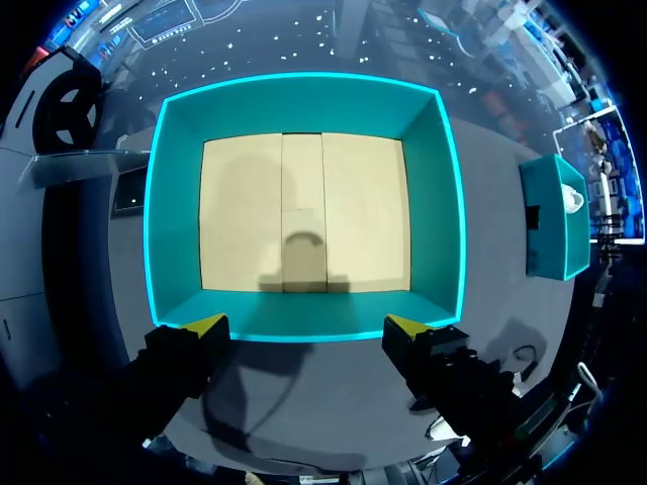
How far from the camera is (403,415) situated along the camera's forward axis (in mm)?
348

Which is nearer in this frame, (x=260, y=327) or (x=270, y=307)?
(x=260, y=327)

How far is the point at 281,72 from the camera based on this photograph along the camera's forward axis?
32.6 centimetres

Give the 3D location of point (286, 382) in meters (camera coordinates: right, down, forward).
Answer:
(-0.056, 0.264, 0.337)

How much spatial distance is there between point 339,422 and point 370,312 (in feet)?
1.059

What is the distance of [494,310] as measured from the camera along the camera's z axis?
0.352 metres

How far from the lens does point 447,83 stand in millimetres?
337

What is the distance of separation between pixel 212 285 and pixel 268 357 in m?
0.159

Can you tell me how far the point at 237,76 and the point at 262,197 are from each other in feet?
0.938

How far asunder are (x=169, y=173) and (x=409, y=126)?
366mm

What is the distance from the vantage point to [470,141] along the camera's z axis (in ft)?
1.123

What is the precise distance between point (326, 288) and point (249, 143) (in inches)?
10.66

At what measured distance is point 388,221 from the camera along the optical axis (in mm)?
334

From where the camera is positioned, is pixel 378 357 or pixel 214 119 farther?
pixel 378 357

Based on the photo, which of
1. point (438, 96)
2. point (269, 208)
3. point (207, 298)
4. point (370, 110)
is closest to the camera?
point (438, 96)

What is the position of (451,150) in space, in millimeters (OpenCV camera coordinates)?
(161, -110, 201)

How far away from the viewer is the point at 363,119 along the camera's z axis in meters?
0.283

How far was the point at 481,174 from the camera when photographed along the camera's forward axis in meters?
0.344

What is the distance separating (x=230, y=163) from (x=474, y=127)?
0.529 m

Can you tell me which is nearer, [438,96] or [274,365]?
[438,96]

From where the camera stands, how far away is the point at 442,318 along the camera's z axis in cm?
20.8

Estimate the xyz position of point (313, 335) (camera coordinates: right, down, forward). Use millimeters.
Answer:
(-2, 93, 197)

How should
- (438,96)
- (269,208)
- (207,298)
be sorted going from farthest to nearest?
(269,208) > (207,298) > (438,96)
